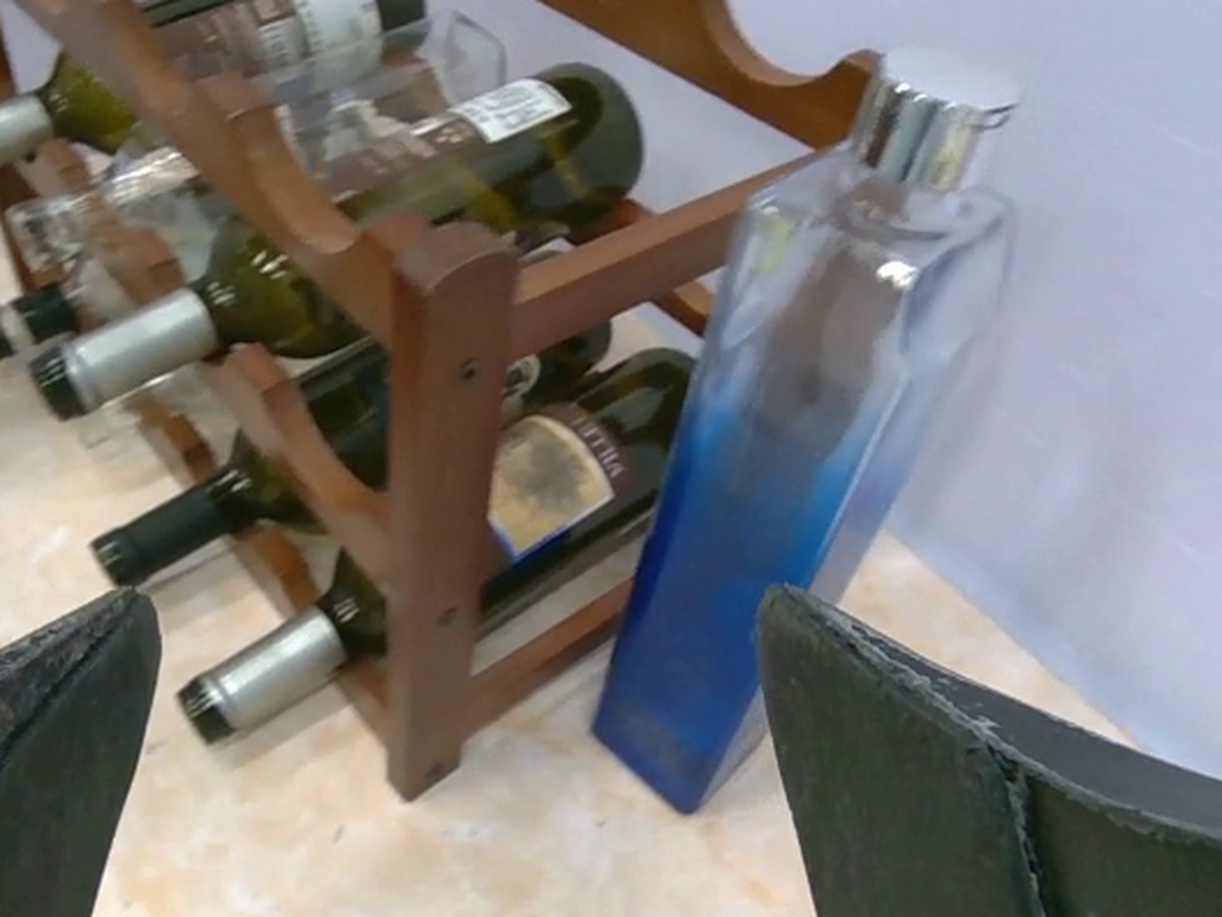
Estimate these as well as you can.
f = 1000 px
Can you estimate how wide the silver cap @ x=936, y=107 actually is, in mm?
30

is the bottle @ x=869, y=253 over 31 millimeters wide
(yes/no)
Yes.

